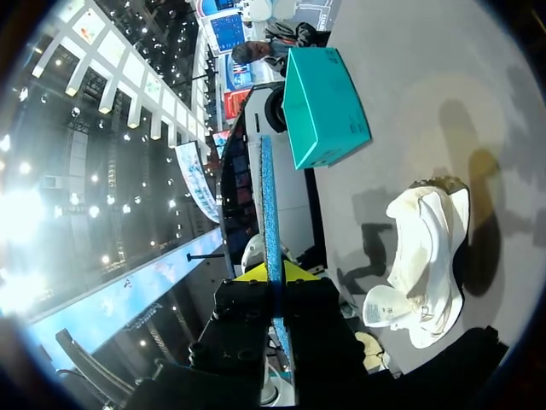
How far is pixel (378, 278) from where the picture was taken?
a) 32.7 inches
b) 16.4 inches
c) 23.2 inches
b
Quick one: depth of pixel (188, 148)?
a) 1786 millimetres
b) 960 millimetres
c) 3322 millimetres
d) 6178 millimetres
d
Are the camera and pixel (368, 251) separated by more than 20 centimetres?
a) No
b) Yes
b
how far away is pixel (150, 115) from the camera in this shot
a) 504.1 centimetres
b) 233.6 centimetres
a
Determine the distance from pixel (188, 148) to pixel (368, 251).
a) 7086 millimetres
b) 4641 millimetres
a
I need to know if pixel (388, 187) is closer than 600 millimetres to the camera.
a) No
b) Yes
b
